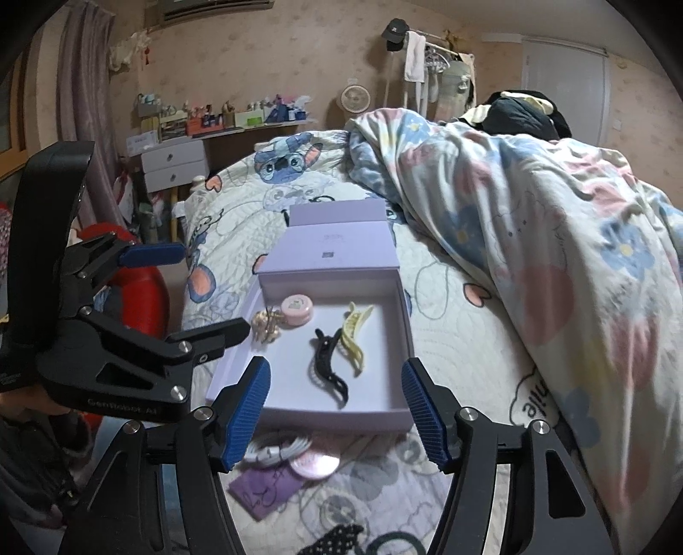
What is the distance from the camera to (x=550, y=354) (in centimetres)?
26.2

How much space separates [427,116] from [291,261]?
1.873 metres

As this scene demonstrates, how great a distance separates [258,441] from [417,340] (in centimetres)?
24.1

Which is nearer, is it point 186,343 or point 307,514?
point 186,343

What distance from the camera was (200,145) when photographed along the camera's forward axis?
1.182m

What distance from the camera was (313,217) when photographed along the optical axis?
0.581 meters

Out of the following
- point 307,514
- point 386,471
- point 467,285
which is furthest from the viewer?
point 467,285

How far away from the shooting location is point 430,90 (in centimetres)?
141.9

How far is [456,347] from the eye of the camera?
0.331m

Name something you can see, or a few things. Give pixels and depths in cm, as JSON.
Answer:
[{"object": "quilt", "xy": [453, 333], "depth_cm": 34.7}]

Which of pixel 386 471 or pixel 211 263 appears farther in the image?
pixel 211 263

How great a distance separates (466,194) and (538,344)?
31.0 centimetres

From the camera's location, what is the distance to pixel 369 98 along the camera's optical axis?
1486 millimetres

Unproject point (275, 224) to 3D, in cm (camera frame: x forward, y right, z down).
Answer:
(59.7, -14.5, -15.9)

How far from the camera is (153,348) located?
97 mm

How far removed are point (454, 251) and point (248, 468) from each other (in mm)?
485

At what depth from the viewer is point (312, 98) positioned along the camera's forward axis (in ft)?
5.146

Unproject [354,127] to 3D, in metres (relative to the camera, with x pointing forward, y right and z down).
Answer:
(0.803, 0.065, -0.585)
